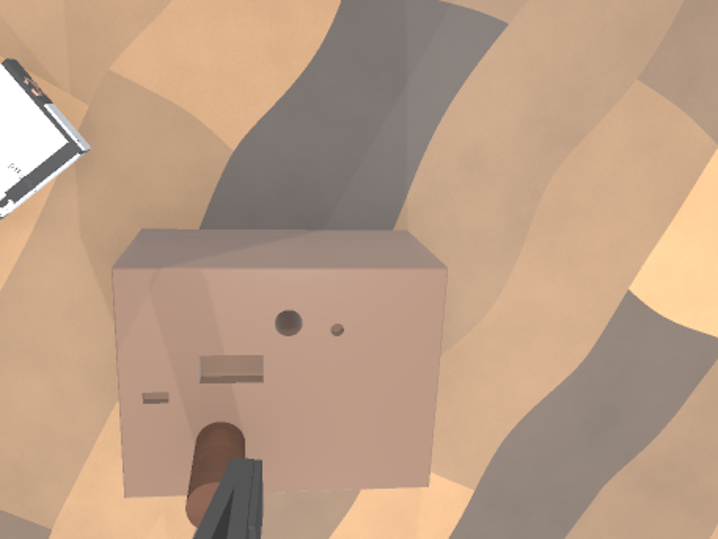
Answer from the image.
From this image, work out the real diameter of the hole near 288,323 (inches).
0.4
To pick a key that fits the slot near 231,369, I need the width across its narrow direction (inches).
0.4
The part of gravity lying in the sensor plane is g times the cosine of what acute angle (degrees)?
71
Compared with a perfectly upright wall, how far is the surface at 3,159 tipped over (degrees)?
90
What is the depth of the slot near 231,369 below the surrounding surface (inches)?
0.2
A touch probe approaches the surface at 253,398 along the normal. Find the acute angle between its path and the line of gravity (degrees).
0
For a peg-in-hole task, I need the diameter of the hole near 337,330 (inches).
0.2
